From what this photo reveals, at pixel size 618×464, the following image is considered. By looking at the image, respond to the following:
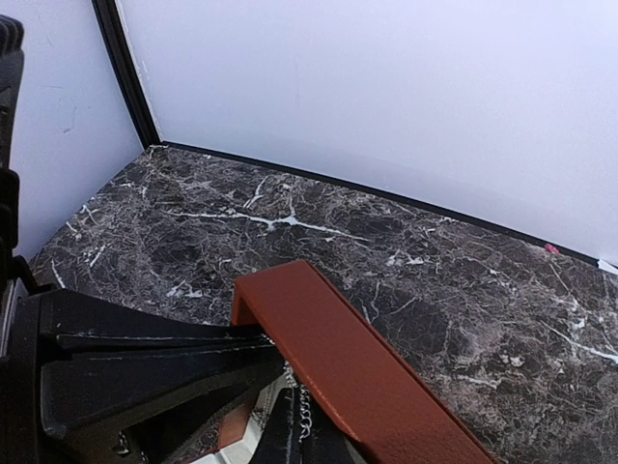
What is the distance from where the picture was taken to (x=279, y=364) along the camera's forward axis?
0.107 metres

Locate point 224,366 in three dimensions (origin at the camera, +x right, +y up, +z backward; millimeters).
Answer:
(-22, -39, -90)

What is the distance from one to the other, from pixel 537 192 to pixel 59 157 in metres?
0.733

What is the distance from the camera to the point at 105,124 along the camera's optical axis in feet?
1.739

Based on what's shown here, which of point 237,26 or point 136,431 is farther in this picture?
point 237,26

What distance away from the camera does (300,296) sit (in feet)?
0.313

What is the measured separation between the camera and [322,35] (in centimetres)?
34.5

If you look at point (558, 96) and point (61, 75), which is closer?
point (558, 96)

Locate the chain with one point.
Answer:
[305,414]

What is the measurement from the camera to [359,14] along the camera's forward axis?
30.7 cm

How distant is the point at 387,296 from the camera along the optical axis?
332 millimetres

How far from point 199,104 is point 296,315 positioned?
0.517 meters

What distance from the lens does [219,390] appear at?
10.4 cm

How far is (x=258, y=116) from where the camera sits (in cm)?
47.9

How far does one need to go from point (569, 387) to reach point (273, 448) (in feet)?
1.126

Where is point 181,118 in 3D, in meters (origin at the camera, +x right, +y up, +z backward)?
(-0.220, 0.210, -0.561)

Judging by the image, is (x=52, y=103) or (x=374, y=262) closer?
(x=374, y=262)

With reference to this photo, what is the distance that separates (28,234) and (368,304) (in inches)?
21.74
